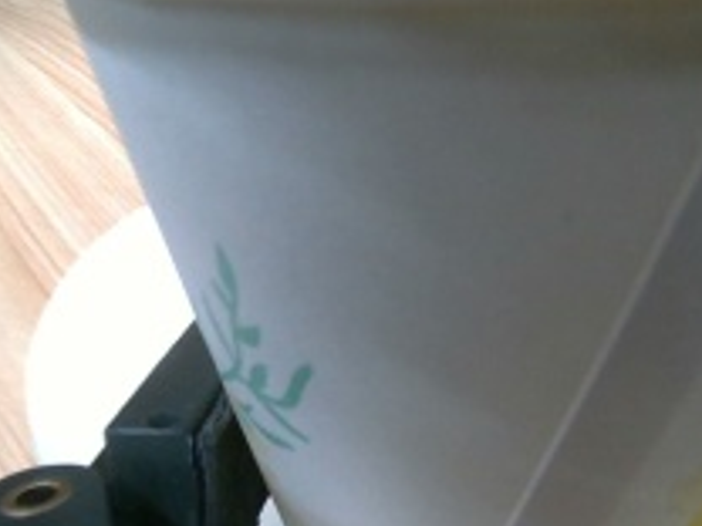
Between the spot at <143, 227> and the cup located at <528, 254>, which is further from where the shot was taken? the spot at <143, 227>
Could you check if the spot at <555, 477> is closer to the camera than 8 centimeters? yes
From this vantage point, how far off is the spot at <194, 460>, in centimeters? 7.1 centimeters
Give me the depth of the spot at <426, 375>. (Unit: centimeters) 4.8 centimeters
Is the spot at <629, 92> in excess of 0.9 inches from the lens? yes
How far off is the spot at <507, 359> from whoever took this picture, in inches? 1.8 inches
